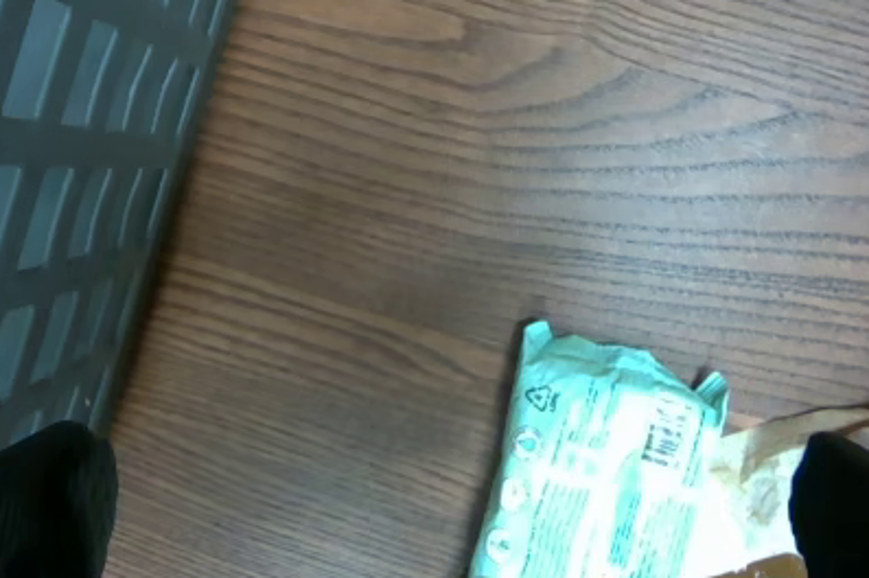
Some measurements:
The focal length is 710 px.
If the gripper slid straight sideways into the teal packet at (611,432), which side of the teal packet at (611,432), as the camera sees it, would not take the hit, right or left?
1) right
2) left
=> 1) right
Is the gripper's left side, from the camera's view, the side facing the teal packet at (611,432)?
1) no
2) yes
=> 1) no
